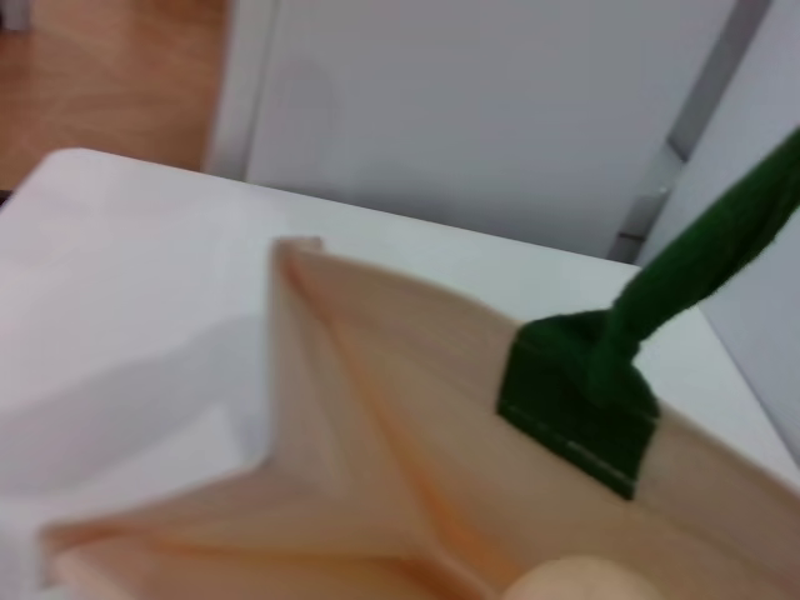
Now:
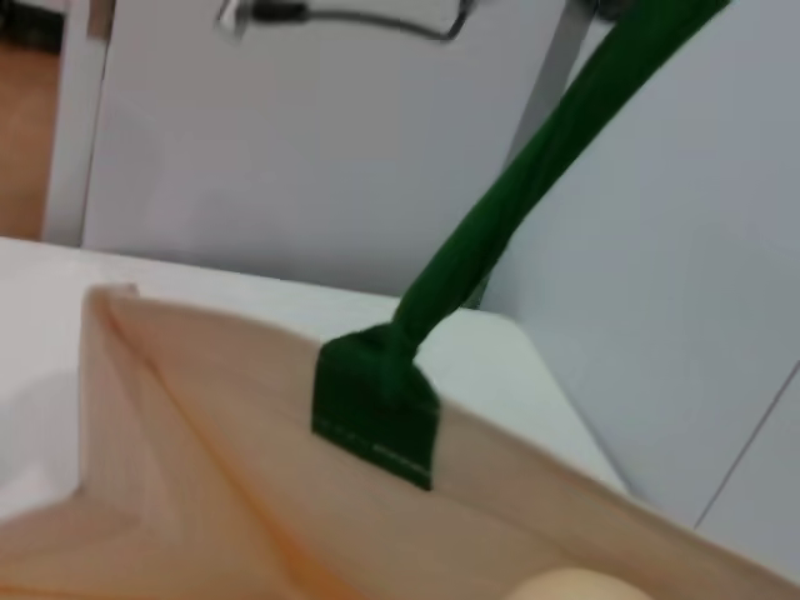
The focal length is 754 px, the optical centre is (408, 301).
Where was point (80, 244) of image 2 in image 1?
[244, 177]
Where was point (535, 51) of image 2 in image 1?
out of view
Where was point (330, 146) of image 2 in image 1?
[493, 85]
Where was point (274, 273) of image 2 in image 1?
[426, 215]
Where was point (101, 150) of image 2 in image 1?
[269, 85]
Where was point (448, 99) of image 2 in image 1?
[624, 34]
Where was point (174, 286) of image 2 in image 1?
[332, 224]
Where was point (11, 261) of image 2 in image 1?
[185, 192]
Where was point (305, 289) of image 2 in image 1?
[458, 233]
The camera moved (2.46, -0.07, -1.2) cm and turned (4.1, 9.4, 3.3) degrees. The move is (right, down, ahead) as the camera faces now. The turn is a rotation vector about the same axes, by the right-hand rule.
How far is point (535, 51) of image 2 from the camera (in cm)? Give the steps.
Same point in image 1: out of view, so can't triangulate
Depth by eye ≈ 68.3 cm
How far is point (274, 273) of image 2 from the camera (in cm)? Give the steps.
Same point in image 1: (426, 215)
Lens distortion: small
Without the rotation = (426, 215) rotated by (-4.1, -9.4, -3.3) degrees = (298, 271)
Parallax in x = 298 − 274 = 24 px
Pixels from centre = 298 − 408 = -110 px
Depth = (focal length × move right − pixels from centre × move ahead) ÷ parallax = (754 × 2.46 − (-110) × (-1.2)) ÷ 24 = (1854.84 − 132) ÷ 24 = 1722.84 ÷ 24 = 71.8 cm
